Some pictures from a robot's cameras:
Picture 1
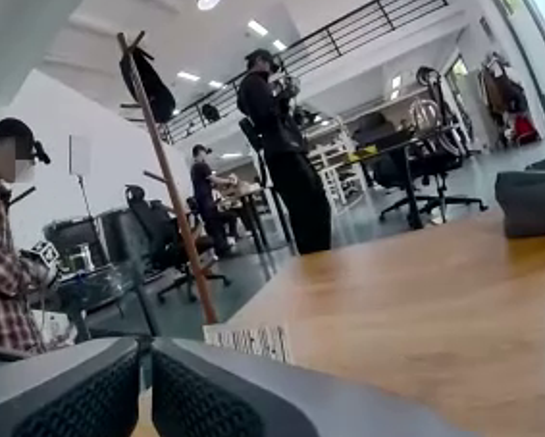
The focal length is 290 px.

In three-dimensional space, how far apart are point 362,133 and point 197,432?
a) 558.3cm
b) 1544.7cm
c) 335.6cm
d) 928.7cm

c)

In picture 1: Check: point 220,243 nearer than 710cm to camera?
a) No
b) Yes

b)

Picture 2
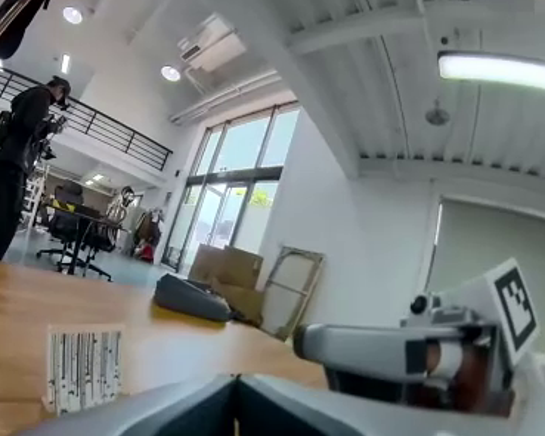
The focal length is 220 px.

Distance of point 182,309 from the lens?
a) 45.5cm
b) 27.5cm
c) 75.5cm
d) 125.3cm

c)

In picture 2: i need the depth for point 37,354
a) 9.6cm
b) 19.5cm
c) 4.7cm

b)

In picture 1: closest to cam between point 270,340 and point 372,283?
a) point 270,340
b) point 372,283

a)

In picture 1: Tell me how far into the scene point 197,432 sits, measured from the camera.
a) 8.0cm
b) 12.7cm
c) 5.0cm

a)

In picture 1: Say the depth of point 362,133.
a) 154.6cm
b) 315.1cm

b)

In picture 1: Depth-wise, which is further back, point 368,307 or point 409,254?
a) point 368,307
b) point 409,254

b)

